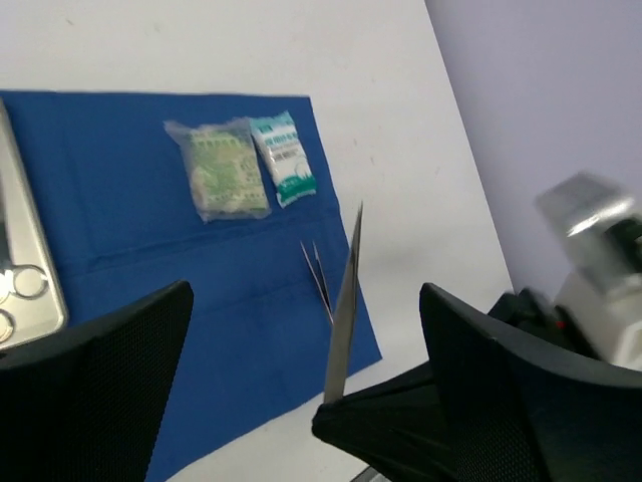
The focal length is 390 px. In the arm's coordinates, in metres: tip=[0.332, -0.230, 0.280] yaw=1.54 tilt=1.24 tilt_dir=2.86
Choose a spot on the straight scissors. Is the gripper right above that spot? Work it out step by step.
Straight scissors: at (25, 281)
Spot straight below the gripper: (142, 324)
Gap right in the image ≈ -0.093 m
Gap up in the image ≈ 0.028 m
Image right, in the arm's axes = (cos(yaw), sin(yaw)) = (cos(1.54), sin(1.54)) = (0.031, 1.000)
Image up, in the arm's axes = (-sin(yaw), cos(yaw)) = (-1.000, 0.031)
Move = gap right · image right + gap up · image up = -0.093 · (0.031, 1.000) + 0.028 · (-1.000, 0.031) = (-0.031, -0.092) m
Target = tip + move = (0.332, -0.230) + (-0.031, -0.092) = (0.301, -0.322) m
Distance to move = √((-0.031)² + (-0.092)²) = 0.097 m
Lined up (within 0.02 m)? 0.097 ≥ 0.02, so no
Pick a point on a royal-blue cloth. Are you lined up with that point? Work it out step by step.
Royal-blue cloth: at (125, 231)
Spot straight below the gripper: (142, 324)
Gap right in the image ≈ -0.027 m
Gap up in the image ≈ 0.083 m
Image right, in the arm's axes = (cos(yaw), sin(yaw)) = (cos(1.54), sin(1.54)) = (0.031, 1.000)
Image up, in the arm's axes = (-sin(yaw), cos(yaw)) = (-1.000, 0.031)
Move = gap right · image right + gap up · image up = -0.027 · (0.031, 1.000) + 0.083 · (-1.000, 0.031) = (-0.084, -0.024) m
Target = tip + move = (0.332, -0.230) + (-0.084, -0.024) = (0.248, -0.254) m
Distance to move = √((-0.084)² + (-0.024)²) = 0.087 m
Lined up (within 0.02 m)? 0.087 ≥ 0.02, so no
